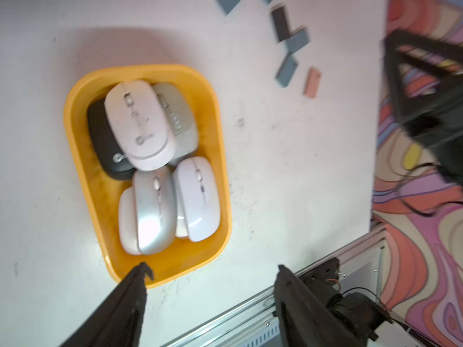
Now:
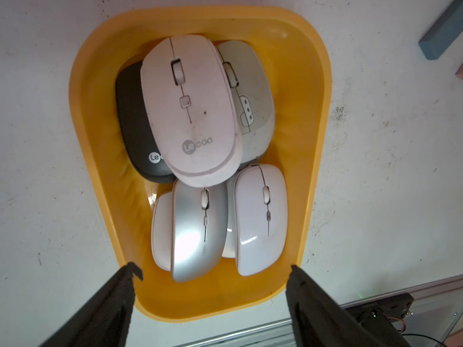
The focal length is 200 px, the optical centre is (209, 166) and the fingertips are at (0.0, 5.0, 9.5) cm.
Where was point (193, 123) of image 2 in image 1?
[140, 126]
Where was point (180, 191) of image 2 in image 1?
[137, 181]
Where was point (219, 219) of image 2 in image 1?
[170, 201]
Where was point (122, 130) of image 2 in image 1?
[93, 142]
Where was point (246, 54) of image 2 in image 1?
[172, 89]
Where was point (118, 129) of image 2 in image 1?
[90, 141]
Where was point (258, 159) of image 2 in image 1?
[191, 154]
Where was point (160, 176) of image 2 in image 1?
[122, 172]
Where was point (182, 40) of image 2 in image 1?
[130, 83]
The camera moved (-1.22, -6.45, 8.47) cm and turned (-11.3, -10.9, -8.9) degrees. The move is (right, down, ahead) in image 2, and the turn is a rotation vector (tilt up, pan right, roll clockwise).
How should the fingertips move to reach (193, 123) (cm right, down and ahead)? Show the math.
Same point in image 1: (140, 126)
Lens distortion: small
Without the rotation = (140, 126) rotated by (11.3, 10.9, 8.9) degrees = (187, 78)
Disparity in y = 78 - 123 = -45 px
Pixels from centre = 78 - 166 = -88 px
Depth = (focal length × move down - pixels from centre × move ahead) / disparity = (200 × (-6.45) - (-88) × 8.47) / (-45) = (-1290 - (-745.36)) / (-45) = -544.64 / (-45) = 12.1 cm
Right of the camera ≈ -1.0 cm
Down from the camera ≈ -2.4 cm
Offset = (right, down, depth) - fingertips = (-1.0, -2.4, 12.1) - (0.0, 5.0, 9.5) = (-1.0, -7.4, 2.6) cm
Between the fingers? no
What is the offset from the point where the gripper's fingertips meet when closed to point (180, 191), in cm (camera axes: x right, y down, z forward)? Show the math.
Same point in image 1: (137, 181)
Lens distortion: small
Without the rotation = (137, 181) rotated by (11.3, 10.9, 8.9) degrees = (179, 134)
Disparity in y = 134 - 191 = -57 px
Pixels from centre = 134 - 166 = -32 px
Depth = (focal length × move down - pixels from centre × move ahead) / disparity = (200 × (-6.45) - (-32) × 8.47) / (-57) = (-1290 - (-271.04)) / (-57) = -1018.96 / (-57) = 17.9 cm
Right of the camera = (x - centre x) × depth / focal length = (180 - 209) × 17.9 / 200 = -2.6 cm
Down from the camera = (y - centre y) × depth / focal length = (191 - 166) × 17.9 / 200 = 2.2 cm
Offset = (right, down, depth) - fingertips = (-2.6, 2.2, 17.9) - (0.0, 5.0, 9.5) = (-2.6, -2.8, 8.4) cm
Between the fingers? no
